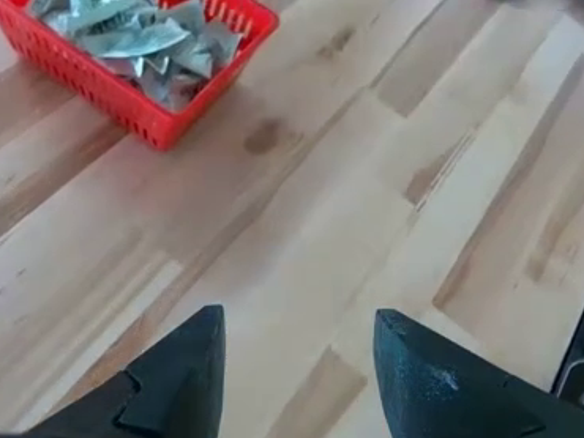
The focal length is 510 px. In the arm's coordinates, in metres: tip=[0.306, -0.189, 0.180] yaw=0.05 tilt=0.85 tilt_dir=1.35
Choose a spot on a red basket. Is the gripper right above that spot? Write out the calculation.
Red basket: pixel (54, 51)
Going straight down, the gripper lands at: (179, 432)
Offset right in the image ≈ -0.093 m
Offset up in the image ≈ 0.201 m
Image right, in the arm's axes = (cos(yaw), sin(yaw)) = (cos(0.05), sin(0.05)) = (0.999, 0.050)
Image up, in the arm's axes = (-sin(yaw), cos(yaw)) = (-0.050, 0.999)
Move = offset right * image right + offset up * image up = -0.093 * (0.999, 0.050) + 0.201 * (-0.050, 0.999) = (-0.103, 0.196) m
Goal = tip + move = (0.306, -0.189) + (-0.103, 0.196) = (0.203, 0.007) m
Length of the move = sqrt((-0.103)^2 + 0.196^2) = 0.221 m
Lined up (within 0.02 m)? 0.221 >= 0.02, so no
